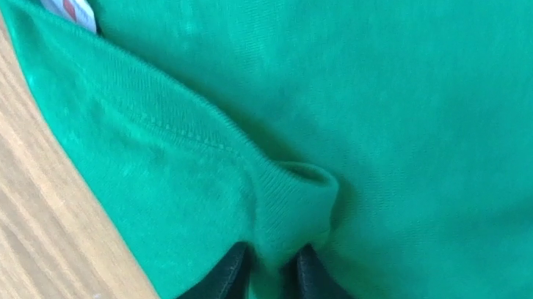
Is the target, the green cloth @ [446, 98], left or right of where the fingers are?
right
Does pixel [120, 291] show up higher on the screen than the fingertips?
no
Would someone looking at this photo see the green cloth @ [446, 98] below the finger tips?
no
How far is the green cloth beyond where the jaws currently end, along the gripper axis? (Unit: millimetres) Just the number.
17
